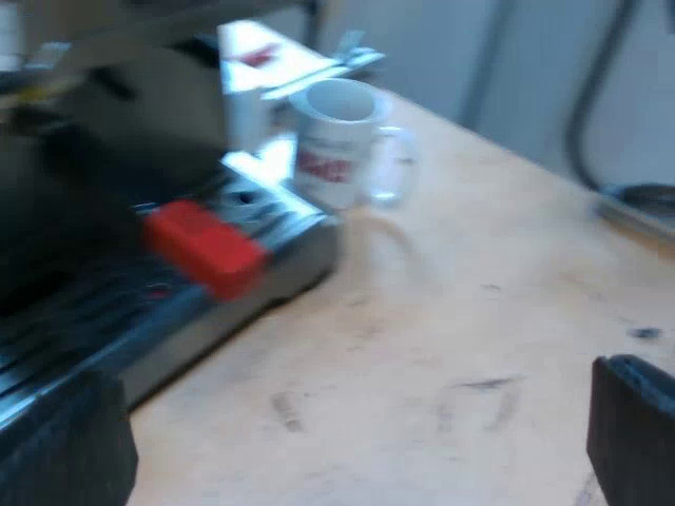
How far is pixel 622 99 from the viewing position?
134.7 cm

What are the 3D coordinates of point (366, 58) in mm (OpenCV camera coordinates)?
(26, -263, 802)

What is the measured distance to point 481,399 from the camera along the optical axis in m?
0.456

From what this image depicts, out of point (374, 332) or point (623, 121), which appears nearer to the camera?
point (374, 332)

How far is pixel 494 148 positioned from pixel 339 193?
238 millimetres

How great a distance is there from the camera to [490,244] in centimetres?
59.7

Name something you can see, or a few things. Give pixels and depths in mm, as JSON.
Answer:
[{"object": "holder handle", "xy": [206, 248], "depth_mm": 247}]

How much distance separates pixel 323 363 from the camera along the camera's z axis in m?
0.459

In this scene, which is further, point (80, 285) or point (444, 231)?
point (444, 231)

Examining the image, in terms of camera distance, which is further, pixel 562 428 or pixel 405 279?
pixel 405 279

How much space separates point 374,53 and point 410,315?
44.0 cm

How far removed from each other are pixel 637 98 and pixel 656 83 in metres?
0.048

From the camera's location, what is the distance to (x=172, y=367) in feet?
1.349

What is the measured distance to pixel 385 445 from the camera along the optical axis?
415 mm

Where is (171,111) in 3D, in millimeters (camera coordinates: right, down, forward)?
(-125, -113, 460)

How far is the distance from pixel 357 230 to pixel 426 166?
0.148 metres

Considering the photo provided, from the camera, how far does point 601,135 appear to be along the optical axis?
4.639 ft

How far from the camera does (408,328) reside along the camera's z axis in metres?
0.499
